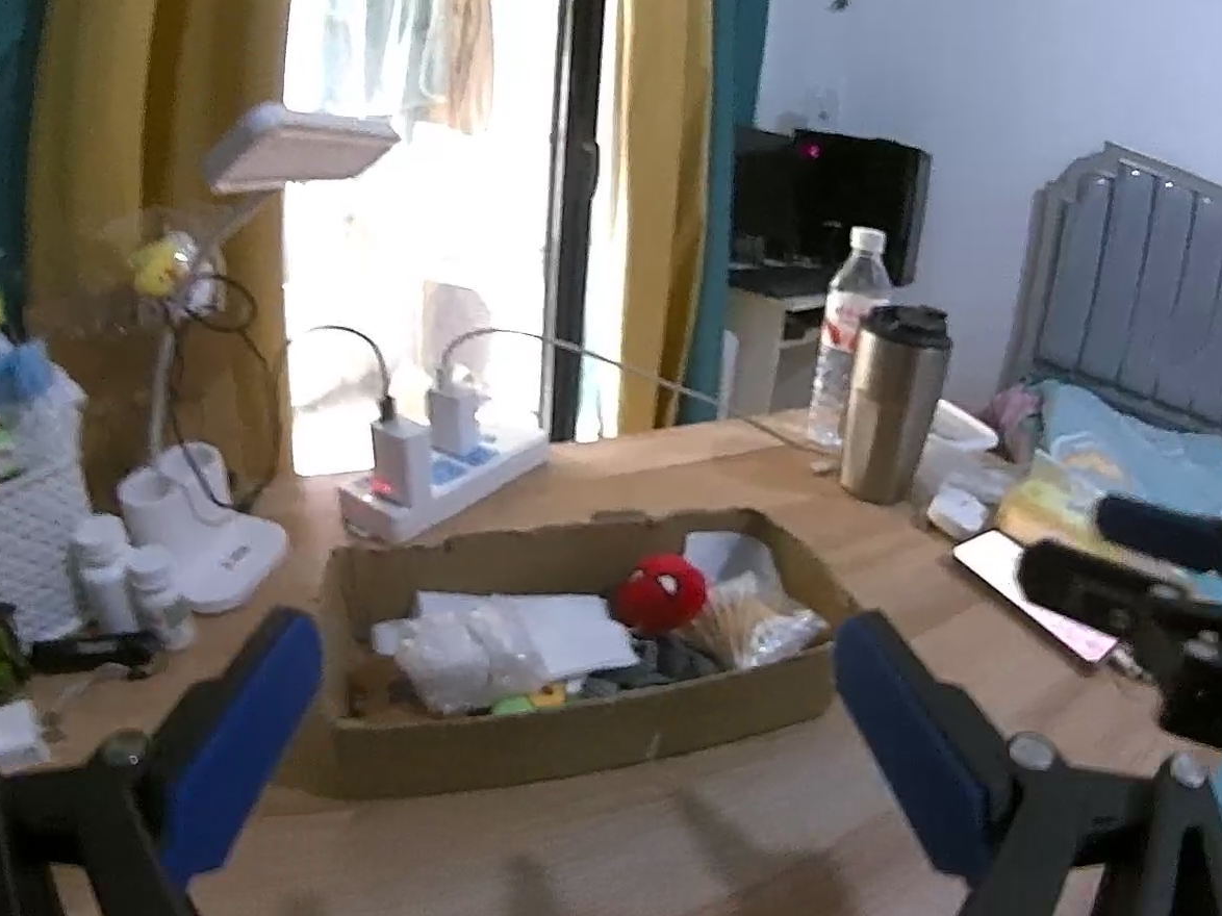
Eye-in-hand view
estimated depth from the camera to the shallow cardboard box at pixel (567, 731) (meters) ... 0.248
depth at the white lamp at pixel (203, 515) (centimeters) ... 38.3
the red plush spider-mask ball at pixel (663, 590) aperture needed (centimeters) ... 4.7
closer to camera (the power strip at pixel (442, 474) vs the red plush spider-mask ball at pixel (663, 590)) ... red plush spider-mask ball
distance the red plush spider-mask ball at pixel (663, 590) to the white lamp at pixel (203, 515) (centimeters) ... 30.5
